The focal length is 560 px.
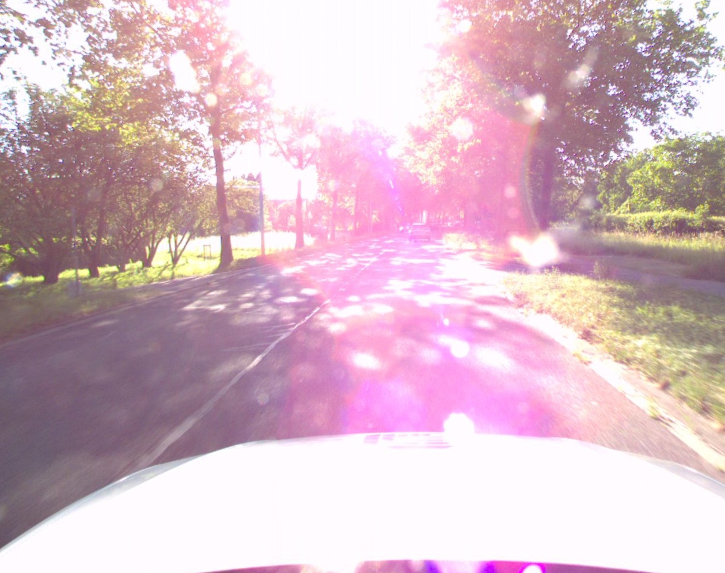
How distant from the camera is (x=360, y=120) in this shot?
120ft

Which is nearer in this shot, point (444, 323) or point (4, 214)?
point (444, 323)

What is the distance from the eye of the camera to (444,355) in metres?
6.50

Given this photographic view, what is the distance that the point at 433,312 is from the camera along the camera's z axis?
9593 millimetres

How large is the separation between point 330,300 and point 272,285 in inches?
135

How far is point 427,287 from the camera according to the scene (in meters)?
13.6

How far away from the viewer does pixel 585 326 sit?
7.24 m

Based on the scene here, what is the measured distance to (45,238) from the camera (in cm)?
2740

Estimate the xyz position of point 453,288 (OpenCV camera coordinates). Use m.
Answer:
(2.16, 0.03, 13.01)

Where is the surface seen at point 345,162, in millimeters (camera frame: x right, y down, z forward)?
(-1451, -11626, 52001)

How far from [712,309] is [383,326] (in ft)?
16.2

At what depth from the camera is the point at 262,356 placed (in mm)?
6714

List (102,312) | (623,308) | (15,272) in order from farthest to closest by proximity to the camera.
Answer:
(15,272), (102,312), (623,308)

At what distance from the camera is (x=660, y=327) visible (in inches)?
262

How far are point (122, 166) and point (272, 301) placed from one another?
1740cm

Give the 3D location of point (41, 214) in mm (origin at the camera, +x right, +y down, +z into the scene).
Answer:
(-13455, -3096, 24451)

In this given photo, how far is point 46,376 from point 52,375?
6 centimetres

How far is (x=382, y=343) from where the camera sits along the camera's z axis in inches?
284

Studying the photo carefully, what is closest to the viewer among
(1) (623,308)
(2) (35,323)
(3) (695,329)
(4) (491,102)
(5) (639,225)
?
(3) (695,329)

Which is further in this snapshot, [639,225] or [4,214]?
[639,225]

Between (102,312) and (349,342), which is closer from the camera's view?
(349,342)

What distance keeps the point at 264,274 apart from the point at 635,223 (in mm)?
40657

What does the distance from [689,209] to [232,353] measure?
166ft
